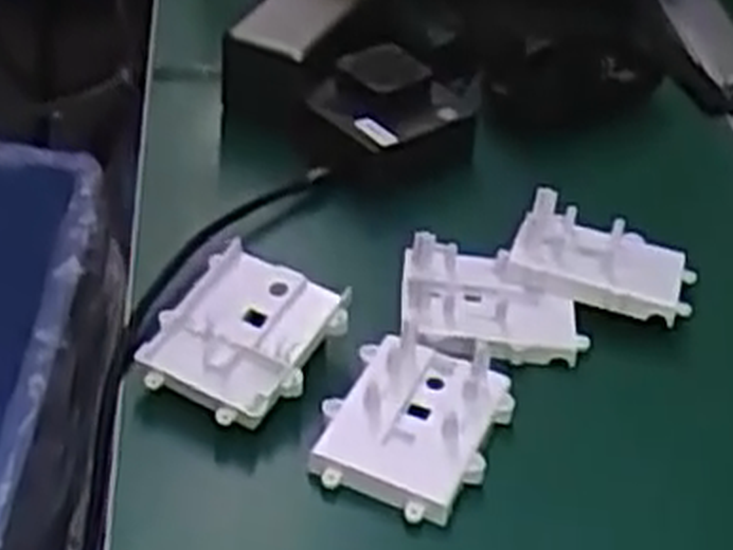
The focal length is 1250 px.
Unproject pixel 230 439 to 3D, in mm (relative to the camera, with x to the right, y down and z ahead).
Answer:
(-56, 68, 515)

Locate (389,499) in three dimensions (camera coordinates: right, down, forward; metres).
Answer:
(0.009, 0.088, 0.490)

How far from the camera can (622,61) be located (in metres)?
0.74

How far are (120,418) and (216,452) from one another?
44 mm

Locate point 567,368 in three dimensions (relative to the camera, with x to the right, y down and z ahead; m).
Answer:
(0.090, 0.042, 0.561)

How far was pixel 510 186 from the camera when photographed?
689 mm

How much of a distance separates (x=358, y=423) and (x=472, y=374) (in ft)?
0.19

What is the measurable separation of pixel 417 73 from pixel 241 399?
0.806ft

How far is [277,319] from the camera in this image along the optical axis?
0.54m

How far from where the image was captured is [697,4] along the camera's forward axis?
0.83m

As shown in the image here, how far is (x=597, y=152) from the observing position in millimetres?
706

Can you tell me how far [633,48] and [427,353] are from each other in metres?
0.31

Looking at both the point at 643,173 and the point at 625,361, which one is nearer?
the point at 625,361

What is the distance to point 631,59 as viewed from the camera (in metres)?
0.75

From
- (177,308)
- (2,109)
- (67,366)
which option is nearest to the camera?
(177,308)

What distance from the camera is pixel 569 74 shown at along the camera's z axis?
0.75 metres

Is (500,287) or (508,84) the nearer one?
(500,287)

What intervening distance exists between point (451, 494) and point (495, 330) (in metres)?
0.10

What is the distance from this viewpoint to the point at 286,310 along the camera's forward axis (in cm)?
54.3

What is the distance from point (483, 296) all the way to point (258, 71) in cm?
18.1

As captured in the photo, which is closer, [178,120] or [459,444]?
[459,444]

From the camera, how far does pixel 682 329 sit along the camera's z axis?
1.904ft

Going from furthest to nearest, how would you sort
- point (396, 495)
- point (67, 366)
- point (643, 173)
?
point (67, 366), point (643, 173), point (396, 495)
